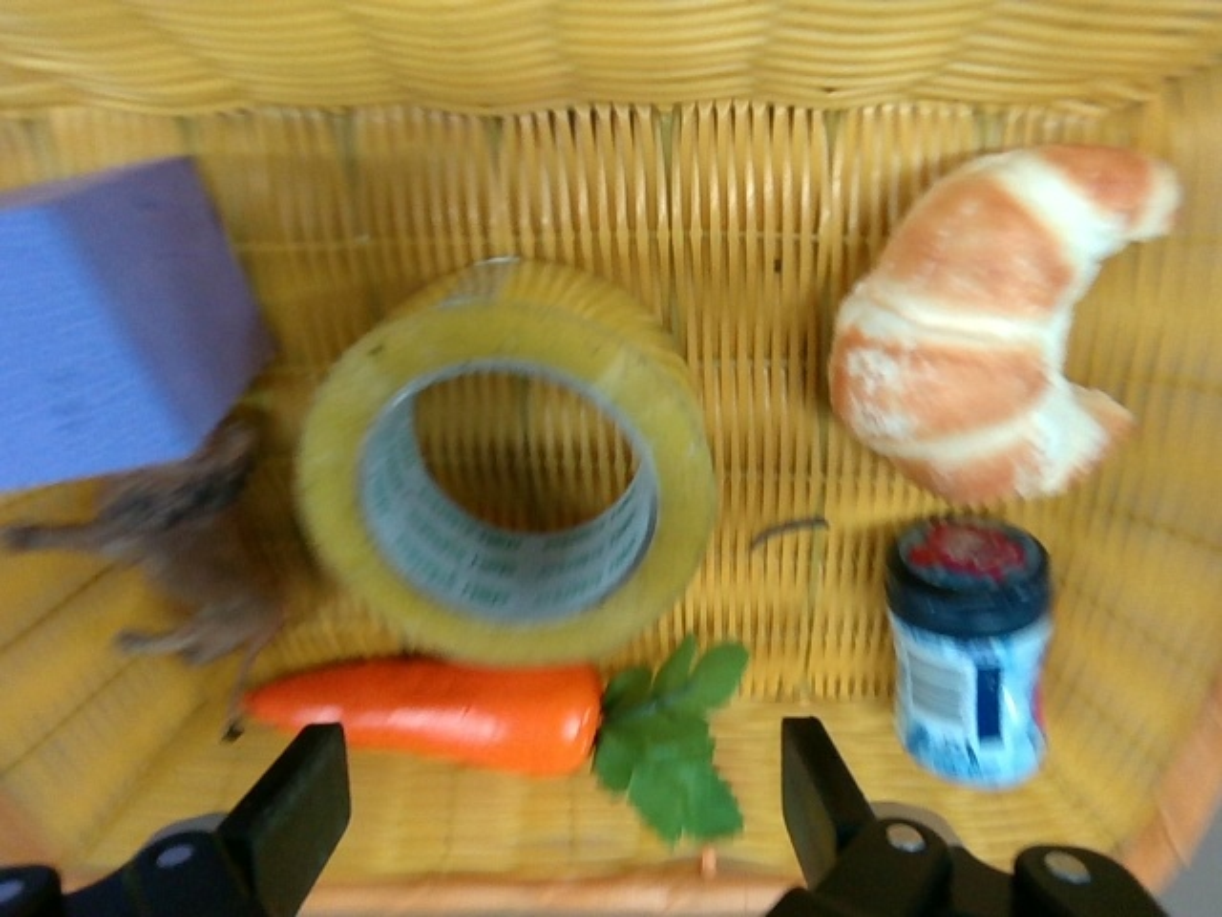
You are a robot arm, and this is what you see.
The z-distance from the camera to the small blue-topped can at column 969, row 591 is 219 mm.
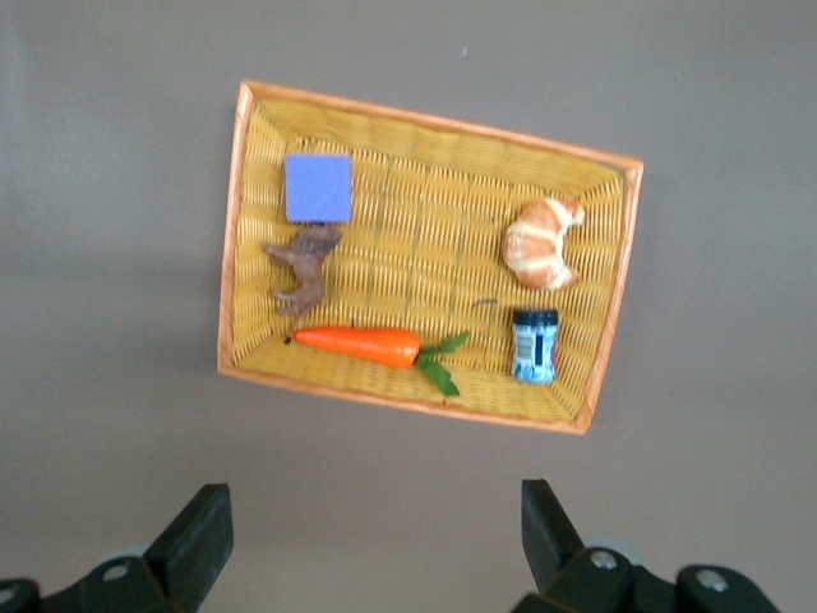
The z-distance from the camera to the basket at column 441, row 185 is 529 mm.
